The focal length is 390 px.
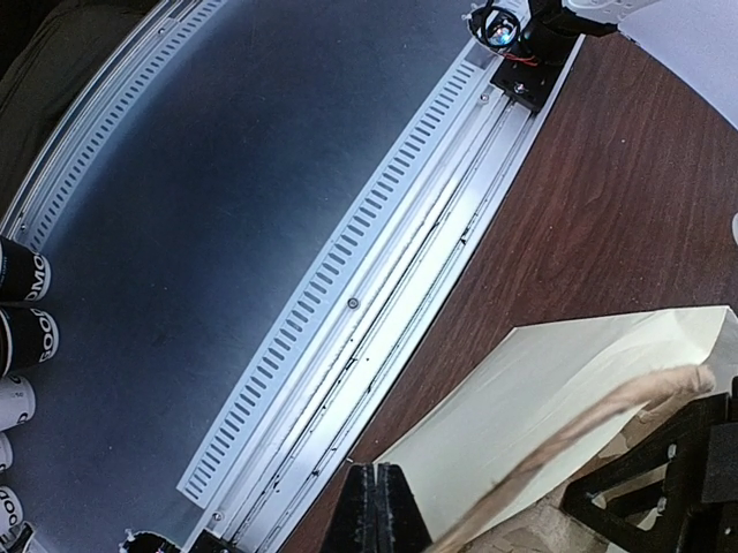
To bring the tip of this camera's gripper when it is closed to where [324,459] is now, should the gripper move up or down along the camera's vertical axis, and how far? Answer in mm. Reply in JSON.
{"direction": "down", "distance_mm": 127}

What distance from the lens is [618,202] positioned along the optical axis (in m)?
0.392

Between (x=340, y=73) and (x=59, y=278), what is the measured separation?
428 millimetres

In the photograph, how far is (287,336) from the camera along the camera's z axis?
37.0cm

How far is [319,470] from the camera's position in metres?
0.350

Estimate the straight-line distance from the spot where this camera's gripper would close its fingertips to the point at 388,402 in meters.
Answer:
0.278

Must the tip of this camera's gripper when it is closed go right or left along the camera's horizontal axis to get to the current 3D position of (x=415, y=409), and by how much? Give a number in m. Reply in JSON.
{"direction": "right", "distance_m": 0.038}

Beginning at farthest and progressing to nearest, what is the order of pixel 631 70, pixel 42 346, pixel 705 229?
pixel 631 70 > pixel 705 229 > pixel 42 346

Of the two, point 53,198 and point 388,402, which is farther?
point 53,198

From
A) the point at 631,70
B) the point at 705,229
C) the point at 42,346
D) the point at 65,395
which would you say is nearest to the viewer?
the point at 42,346

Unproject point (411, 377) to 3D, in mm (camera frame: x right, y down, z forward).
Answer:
(35, 99, 365)

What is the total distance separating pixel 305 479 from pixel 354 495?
1.056 ft

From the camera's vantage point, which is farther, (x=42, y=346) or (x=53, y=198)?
(x=53, y=198)

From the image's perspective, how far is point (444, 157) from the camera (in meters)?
0.397

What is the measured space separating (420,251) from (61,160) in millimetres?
495

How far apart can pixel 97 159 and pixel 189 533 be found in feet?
1.533

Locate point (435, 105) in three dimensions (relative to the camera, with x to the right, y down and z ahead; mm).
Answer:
(68, -188, 407)

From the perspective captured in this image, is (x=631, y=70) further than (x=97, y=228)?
Yes

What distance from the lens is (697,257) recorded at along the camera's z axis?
0.382 m

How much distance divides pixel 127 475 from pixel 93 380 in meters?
0.116

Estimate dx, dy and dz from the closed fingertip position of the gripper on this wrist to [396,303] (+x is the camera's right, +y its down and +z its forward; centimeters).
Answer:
(1.9, -2.6, 28.3)

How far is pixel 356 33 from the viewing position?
0.424m

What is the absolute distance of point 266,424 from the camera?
35.7 centimetres

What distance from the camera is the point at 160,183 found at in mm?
394

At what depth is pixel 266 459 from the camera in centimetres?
35.1

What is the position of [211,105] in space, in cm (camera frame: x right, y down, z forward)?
(-19.4, -20.1, 40.9)

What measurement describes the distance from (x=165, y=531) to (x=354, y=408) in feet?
0.907
